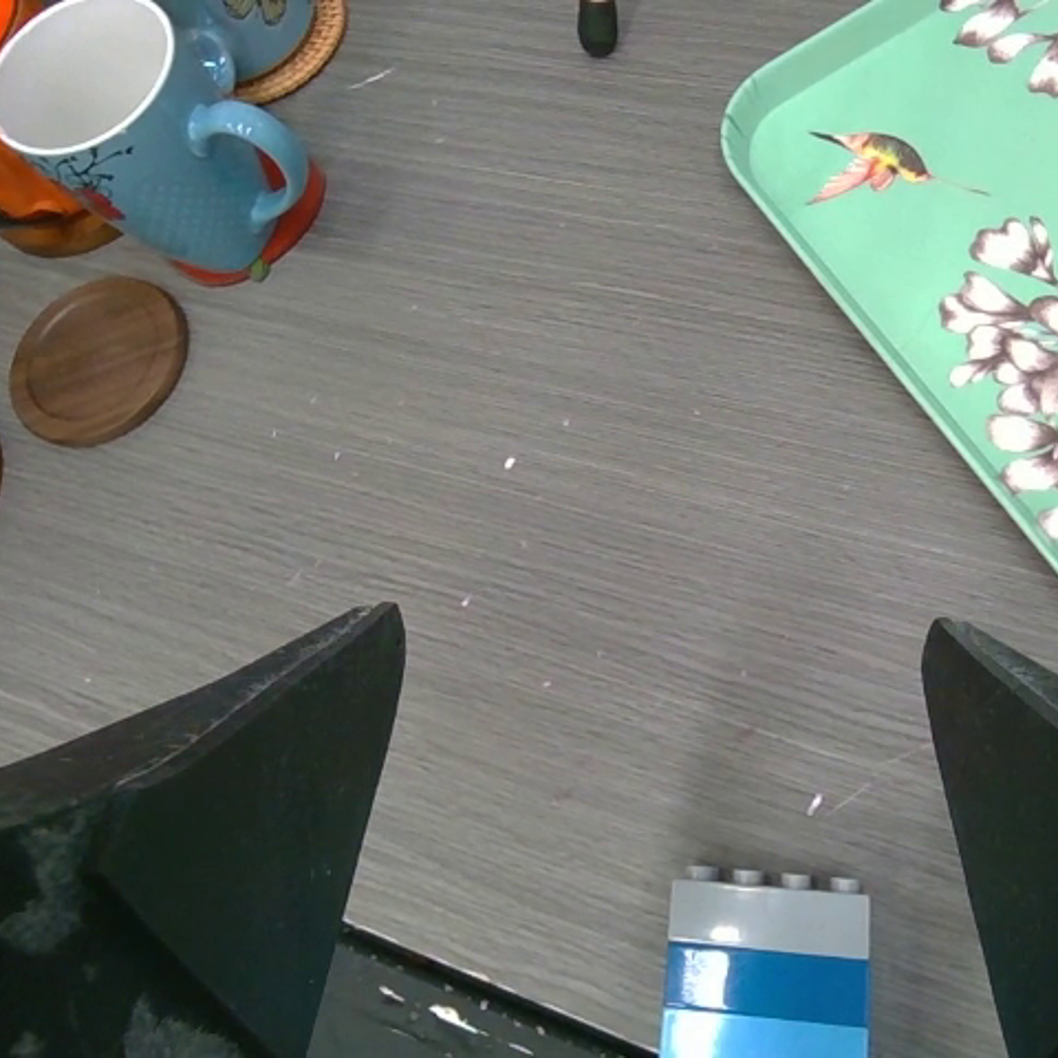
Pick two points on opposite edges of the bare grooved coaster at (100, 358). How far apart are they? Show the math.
Real size ≈ 8.9 cm
Edges: (30, 429), (166, 294)
Size in the image = √((166 - 30)² + (429 - 294)²) = 192 px
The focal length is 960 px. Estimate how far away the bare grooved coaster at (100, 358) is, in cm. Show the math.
Distance = focal length · real size / size in the image = 960 · 8.9 / 192 = 44.5 cm
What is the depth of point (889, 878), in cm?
32.9
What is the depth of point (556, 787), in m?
0.357
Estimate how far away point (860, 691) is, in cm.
35.2
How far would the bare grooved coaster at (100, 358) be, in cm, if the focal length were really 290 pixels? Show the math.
Distance = focal length · real size / size in the image = 290 · 8.9 / 192 = 13.4 cm
